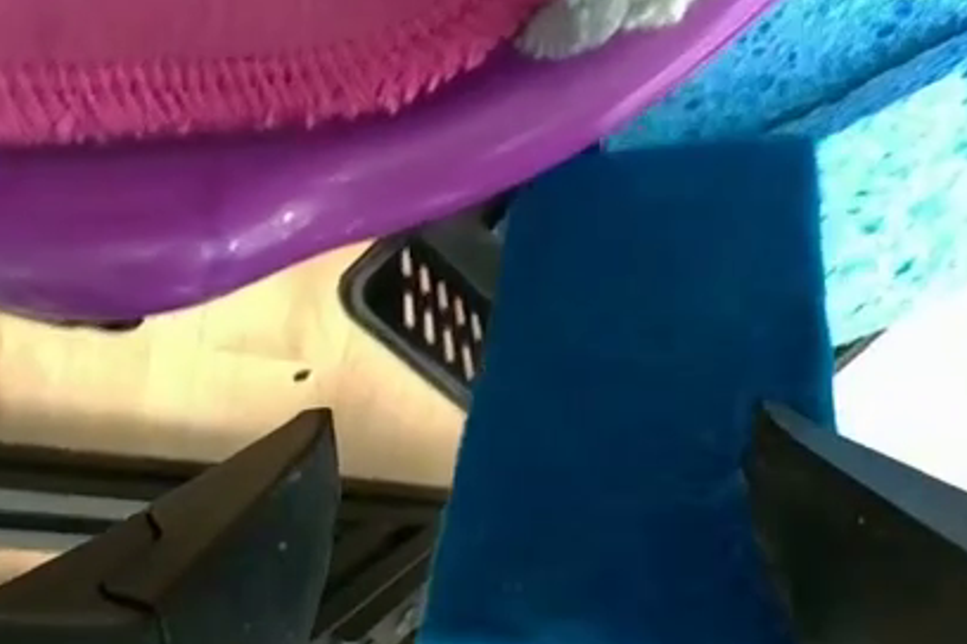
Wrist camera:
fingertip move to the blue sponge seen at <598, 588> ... right 0.005 metres / down 0.015 metres / back 0.011 metres
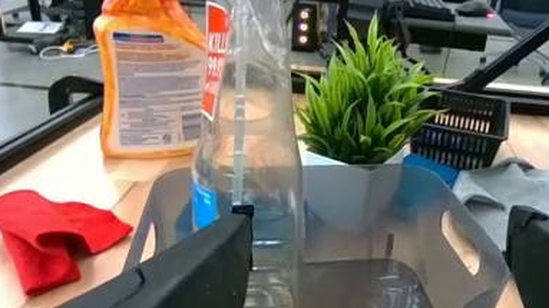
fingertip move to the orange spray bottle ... left 0.197 metres / up 0.000 metres / forward 0.365 metres
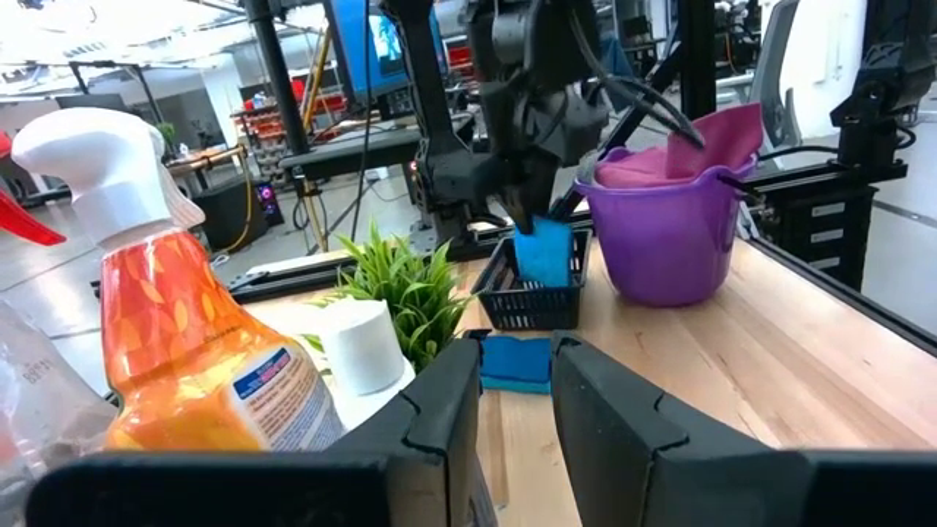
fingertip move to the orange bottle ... left 0.109 metres / down 0.047 metres / forward 0.059 metres
